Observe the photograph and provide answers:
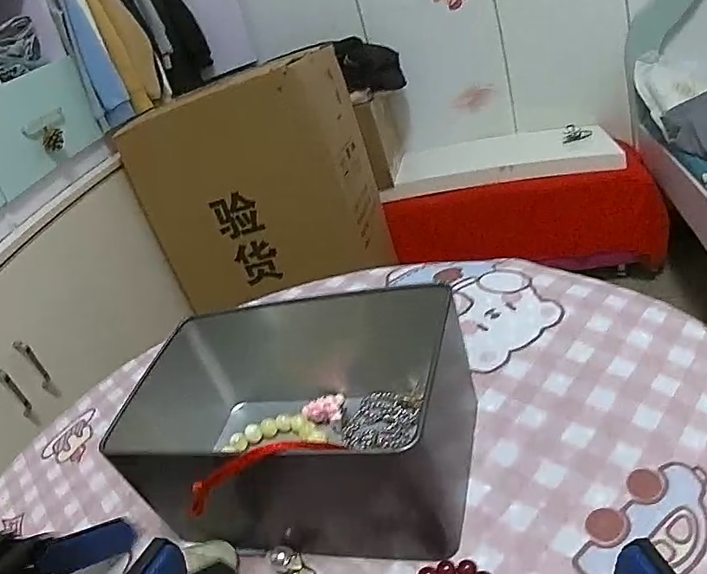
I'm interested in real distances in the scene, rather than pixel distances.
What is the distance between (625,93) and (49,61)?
5.258 feet

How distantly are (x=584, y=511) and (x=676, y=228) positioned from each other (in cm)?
160.5

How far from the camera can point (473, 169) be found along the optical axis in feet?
4.646

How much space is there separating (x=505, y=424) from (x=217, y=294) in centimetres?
108.1

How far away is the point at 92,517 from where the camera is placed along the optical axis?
0.265 meters

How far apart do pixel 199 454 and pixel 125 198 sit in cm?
107.1

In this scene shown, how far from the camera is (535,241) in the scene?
1.410 m

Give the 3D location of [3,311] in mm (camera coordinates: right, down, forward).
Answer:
(-591, 10, 766)

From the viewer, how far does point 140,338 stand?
3.616 ft

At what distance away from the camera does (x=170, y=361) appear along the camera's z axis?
0.259 metres

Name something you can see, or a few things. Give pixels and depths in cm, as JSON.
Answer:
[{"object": "tall cardboard box", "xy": [262, 211], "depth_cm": 110.6}, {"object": "red bench", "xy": [532, 202], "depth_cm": 134.7}]

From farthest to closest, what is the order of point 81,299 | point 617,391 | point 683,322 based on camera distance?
point 81,299
point 683,322
point 617,391

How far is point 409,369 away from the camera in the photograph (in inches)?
10.22

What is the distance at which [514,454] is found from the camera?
219 mm

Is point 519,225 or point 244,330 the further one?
point 519,225

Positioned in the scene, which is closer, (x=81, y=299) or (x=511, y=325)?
(x=511, y=325)

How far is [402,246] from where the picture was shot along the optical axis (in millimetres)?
1482

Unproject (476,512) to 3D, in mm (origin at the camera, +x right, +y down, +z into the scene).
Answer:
(50, 91, 200)
